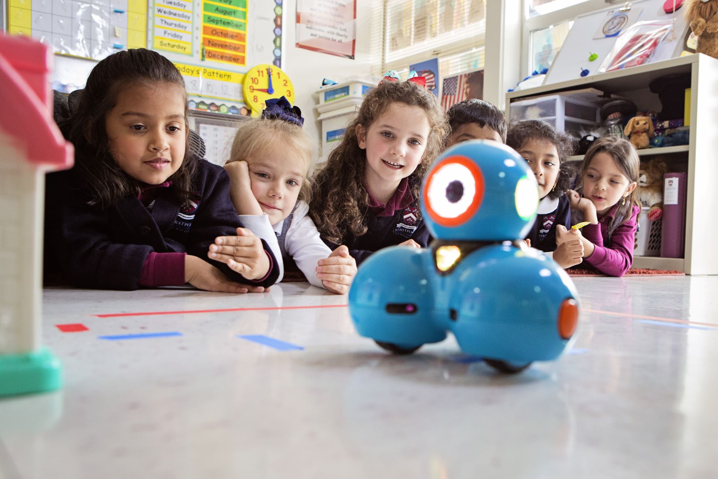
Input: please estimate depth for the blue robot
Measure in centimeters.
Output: 59.7 cm
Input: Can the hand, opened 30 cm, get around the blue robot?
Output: yes
